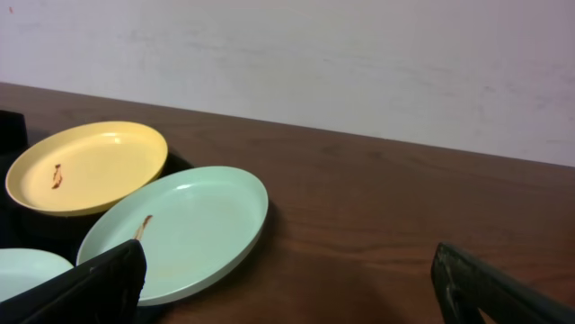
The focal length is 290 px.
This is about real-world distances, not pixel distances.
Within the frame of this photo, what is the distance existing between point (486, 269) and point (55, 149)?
49.6 centimetres

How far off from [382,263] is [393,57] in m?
0.377

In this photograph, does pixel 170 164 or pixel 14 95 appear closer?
pixel 170 164

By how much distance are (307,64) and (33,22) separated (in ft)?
1.966

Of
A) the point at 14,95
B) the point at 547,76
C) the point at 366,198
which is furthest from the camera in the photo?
the point at 14,95

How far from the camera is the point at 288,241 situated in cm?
33.0

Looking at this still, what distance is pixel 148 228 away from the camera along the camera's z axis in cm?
31.7

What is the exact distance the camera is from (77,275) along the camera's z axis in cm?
6.9

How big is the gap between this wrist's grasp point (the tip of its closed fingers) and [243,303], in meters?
0.194

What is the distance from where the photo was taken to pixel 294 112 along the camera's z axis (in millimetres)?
614

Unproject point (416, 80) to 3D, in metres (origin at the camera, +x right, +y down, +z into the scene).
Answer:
(0.243, -0.148, 0.536)

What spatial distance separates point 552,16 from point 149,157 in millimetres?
651

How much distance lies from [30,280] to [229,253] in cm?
17.3

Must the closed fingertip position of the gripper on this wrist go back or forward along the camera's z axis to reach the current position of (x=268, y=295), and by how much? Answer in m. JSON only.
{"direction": "forward", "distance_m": 0.175}

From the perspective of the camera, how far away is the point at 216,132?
0.549 m

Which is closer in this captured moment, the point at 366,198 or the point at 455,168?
the point at 366,198

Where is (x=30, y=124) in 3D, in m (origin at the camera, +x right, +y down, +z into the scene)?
(-0.452, -0.064, 0.511)

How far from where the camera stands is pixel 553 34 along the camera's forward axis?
0.465m

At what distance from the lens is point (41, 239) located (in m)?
0.298

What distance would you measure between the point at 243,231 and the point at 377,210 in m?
0.188

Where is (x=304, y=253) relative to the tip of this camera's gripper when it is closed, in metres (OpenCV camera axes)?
(0.021, 0.066, 0.222)

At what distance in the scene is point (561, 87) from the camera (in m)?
0.497

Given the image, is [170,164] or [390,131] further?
[390,131]

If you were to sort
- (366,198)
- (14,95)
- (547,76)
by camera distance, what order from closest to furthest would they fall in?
(366,198)
(547,76)
(14,95)

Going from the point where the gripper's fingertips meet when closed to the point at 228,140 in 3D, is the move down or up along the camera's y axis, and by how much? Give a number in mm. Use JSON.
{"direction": "up", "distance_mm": 71}

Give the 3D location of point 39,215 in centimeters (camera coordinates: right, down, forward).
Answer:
(-27.6, 6.2, 32.5)

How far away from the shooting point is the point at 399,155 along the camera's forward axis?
20.84 inches
